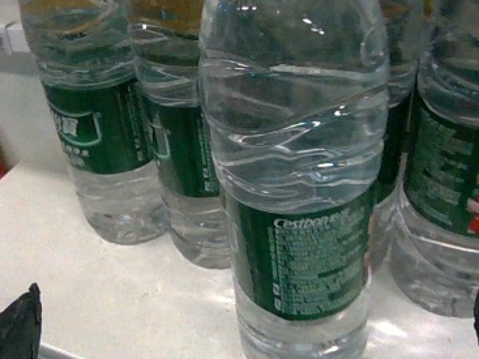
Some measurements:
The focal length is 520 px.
Input: How far apart sideways are the gripper tips and the bottle @ <293, 68>, and in what direction (mm)? Count left as positive.
Output: -16
Input: What vertical jog, in the gripper's own frame, puts the fingertips in line with the bottle @ <293, 68> (mm)? Use signs: + is down.
Output: -25
Input: How far ahead, along the approach direction, is the bottle @ <293, 68> from the gripper fingers (mm)?
Output: 71
